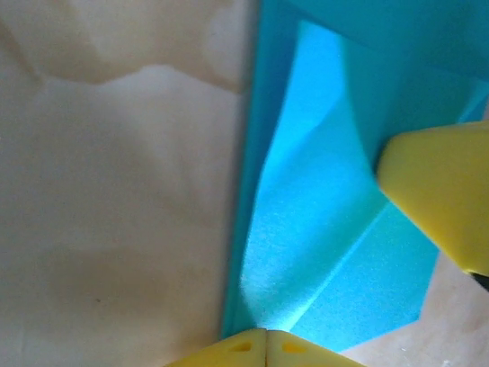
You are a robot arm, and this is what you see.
Expressed in the hand's own frame, the displacement to the paper at (x=332, y=270) is 1.9 centimeters right, 1.2 centimeters up and 1.9 centimeters forward.
